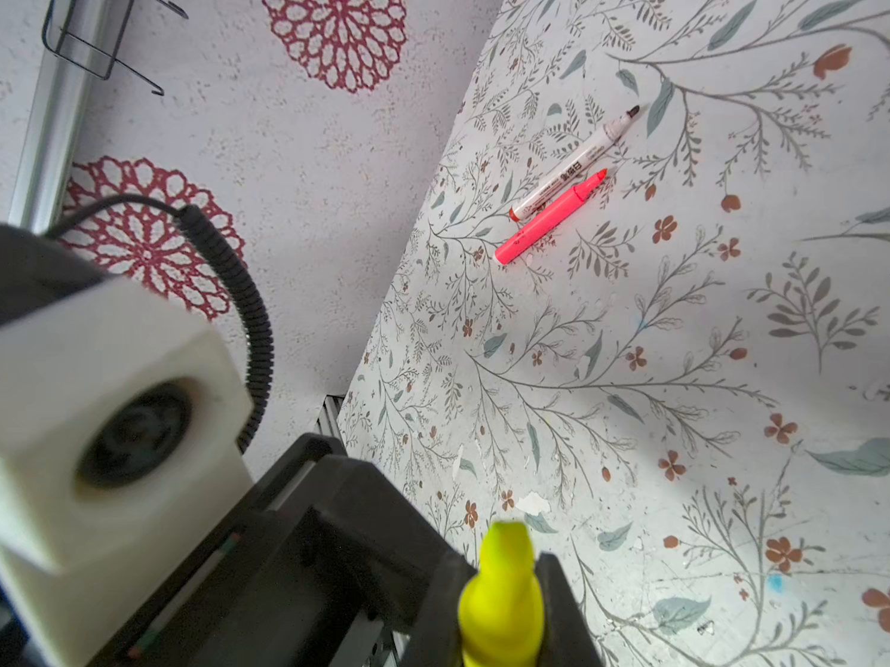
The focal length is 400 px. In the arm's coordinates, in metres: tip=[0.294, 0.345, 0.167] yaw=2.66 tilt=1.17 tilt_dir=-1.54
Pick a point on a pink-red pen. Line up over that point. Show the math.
Pink-red pen: pixel (552, 217)
Spot straight below the gripper: (744, 568)
Gap right in the picture ~ -0.076 m
Gap up in the picture ~ 0.238 m
Picture right, in the arm's axes = (cos(yaw), sin(yaw)) = (cos(2.66), sin(2.66)) = (-0.886, 0.463)
Picture up, in the arm's axes = (-sin(yaw), cos(yaw)) = (-0.463, -0.886)
Move = gap right * picture right + gap up * picture up = -0.076 * (-0.886, 0.463) + 0.238 * (-0.463, -0.886) = (-0.043, -0.246) m
Goal = tip + move = (0.294, 0.345) + (-0.043, -0.246) = (0.251, 0.099) m
Distance to move = sqrt((-0.043)**2 + (-0.246)**2) = 0.250 m
Lined up already (within 0.02 m)? 0.250 >= 0.02, so no
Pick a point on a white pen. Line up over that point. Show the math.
White pen: pixel (574, 158)
Spot straight below the gripper: (744, 568)
Gap right in the picture ~ -0.045 m
Gap up in the picture ~ 0.269 m
Picture right, in the arm's axes = (cos(yaw), sin(yaw)) = (cos(2.66), sin(2.66)) = (-0.886, 0.463)
Picture up, in the arm's axes = (-sin(yaw), cos(yaw)) = (-0.463, -0.886)
Move = gap right * picture right + gap up * picture up = -0.045 * (-0.886, 0.463) + 0.269 * (-0.463, -0.886) = (-0.085, -0.259) m
Goal = tip + move = (0.294, 0.345) + (-0.085, -0.259) = (0.209, 0.086) m
Distance to move = sqrt((-0.085)**2 + (-0.259)**2) = 0.273 m
Lined up already (within 0.02 m)? 0.273 >= 0.02, so no
